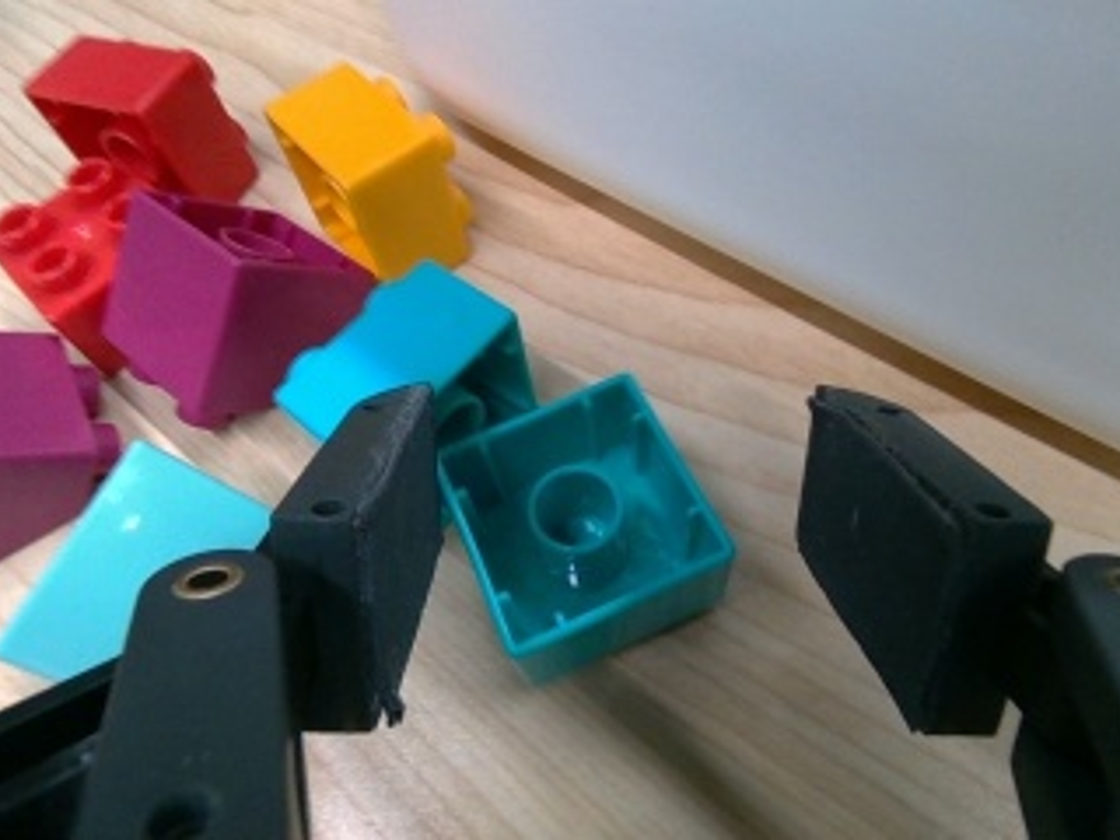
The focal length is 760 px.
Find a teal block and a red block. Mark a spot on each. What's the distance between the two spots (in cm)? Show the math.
Teal block: pixel (166, 516), depth ~ 10.4 cm
Red block: pixel (124, 96), depth ~ 14.8 cm
Difference in the image plane ~ 8.3 cm
Depth difference = 14.8 - 10.4 = 4.4 cm
Straight-line distance = sqrt(difference in the image plane**2 + depth difference**2) = sqrt(8.3**2 + 4.4**2) = 9.4 cm
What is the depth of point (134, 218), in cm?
13.1
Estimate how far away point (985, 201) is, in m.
0.092
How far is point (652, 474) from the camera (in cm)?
11.0
